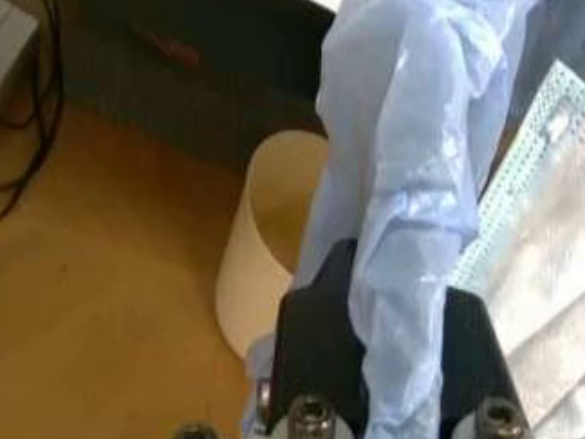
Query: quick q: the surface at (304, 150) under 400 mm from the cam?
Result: no
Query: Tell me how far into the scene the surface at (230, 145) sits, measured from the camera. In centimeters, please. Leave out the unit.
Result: 110.9
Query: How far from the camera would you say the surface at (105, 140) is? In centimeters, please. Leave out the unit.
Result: 105.8
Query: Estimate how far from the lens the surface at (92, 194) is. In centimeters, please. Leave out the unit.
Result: 99.7
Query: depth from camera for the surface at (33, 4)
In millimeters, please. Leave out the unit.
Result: 1093
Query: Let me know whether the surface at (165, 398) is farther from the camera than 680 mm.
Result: yes
